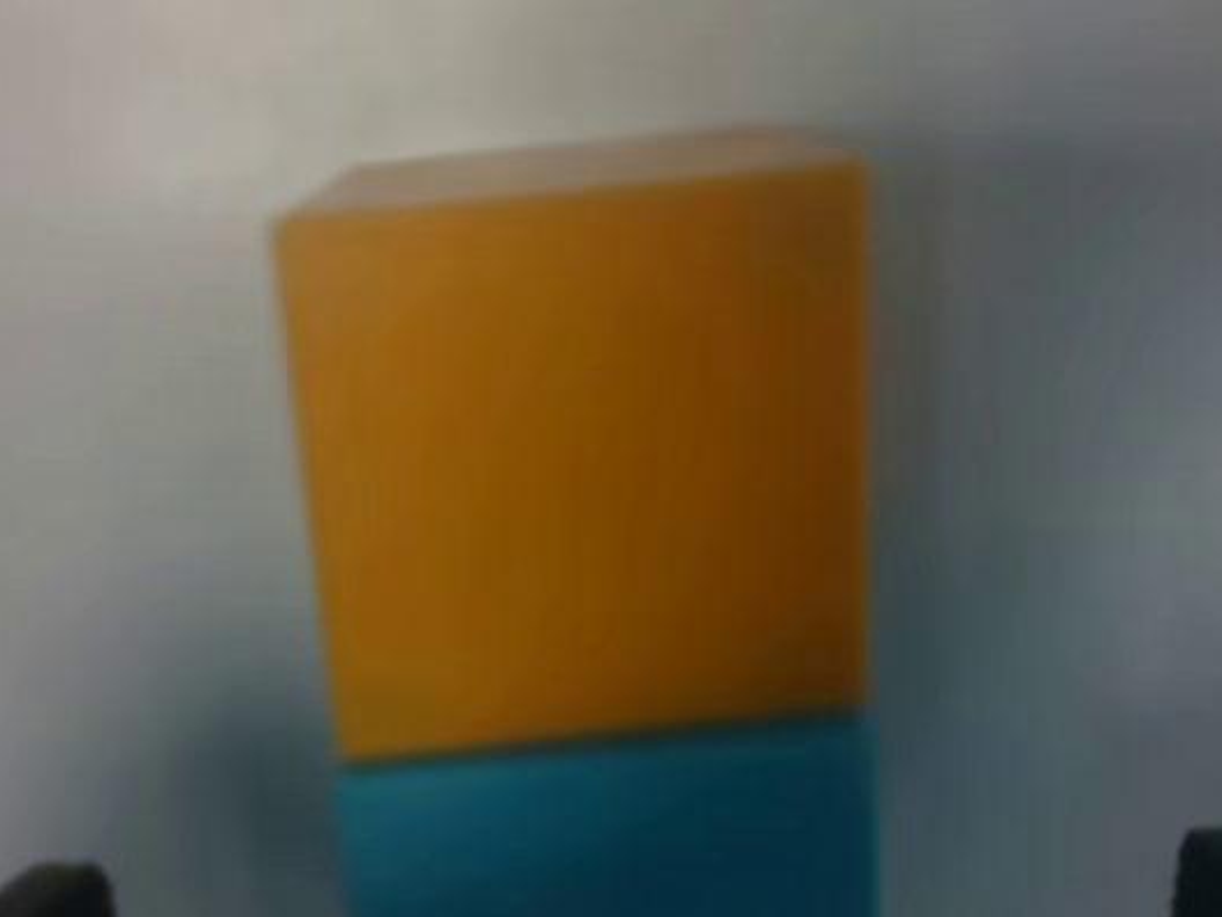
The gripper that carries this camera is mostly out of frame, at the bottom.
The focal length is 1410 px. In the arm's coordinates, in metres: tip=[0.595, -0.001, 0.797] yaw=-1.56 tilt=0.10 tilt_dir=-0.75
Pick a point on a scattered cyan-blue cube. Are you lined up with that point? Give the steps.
Scattered cyan-blue cube: at (607, 915)
Where the gripper would land: (616, 907)
Error right in the picture ≈ -0.001 m
Error up in the picture ≈ 0.000 m
Picture right, in the arm's axes = (cos(yaw), sin(yaw)) = (cos(-1.56), sin(-1.56)) = (0.011, -1.000)
Picture up, in the arm's axes = (-sin(yaw), cos(yaw)) = (1.000, 0.011)
Move = error right × picture right + error up × picture up = -0.001 × (0.011, -1.000) + 0.000 × (1.000, 0.011) = (0.000, 0.001) m
Goal = tip + move = (0.595, -0.001) + (0.000, 0.001) = (0.595, 0.000) m
Distance to move = √(0.000² + 0.001²) = 0.001 m
Lined up (within 0.02 m)? 0.001 < 0.02, so yes
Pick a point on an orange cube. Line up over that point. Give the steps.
Orange cube: at (572, 443)
Where the gripper would land: (616, 907)
Error right in the picture ≈ -0.004 m
Error up in the picture ≈ 0.040 m
Picture right, in the arm's axes = (cos(yaw), sin(yaw)) = (cos(-1.56), sin(-1.56)) = (0.011, -1.000)
Picture up, in the arm's axes = (-sin(yaw), cos(yaw)) = (1.000, 0.011)
Move = error right × picture right + error up × picture up = -0.004 × (0.011, -1.000) + 0.040 × (1.000, 0.011) = (0.040, 0.004) m
Goal = tip + move = (0.595, -0.001) + (0.040, 0.004) = (0.635, 0.003) m
Distance to move = √(0.040² + 0.004²) = 0.040 m
Lined up to begin with (within 0.02 m)? 0.040 ≥ 0.02, so no
